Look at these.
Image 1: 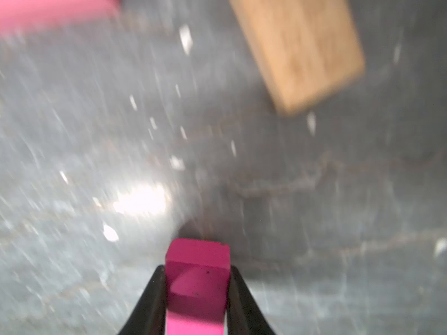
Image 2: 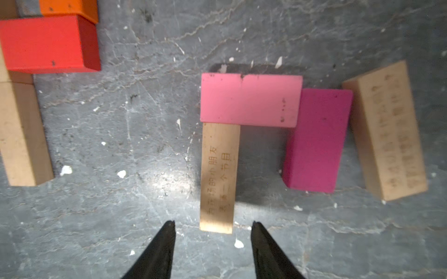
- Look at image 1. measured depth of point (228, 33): 72 millimetres
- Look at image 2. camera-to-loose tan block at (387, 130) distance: 92 millimetres
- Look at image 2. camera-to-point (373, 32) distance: 96 millimetres
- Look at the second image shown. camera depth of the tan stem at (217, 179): 108 millimetres
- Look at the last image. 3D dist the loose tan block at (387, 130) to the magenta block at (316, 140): 40 millimetres
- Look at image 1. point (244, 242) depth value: 99 millimetres
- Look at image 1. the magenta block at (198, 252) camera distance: 82 millimetres
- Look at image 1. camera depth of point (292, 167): 88 millimetres
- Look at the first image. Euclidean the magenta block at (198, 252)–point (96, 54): 90 millimetres
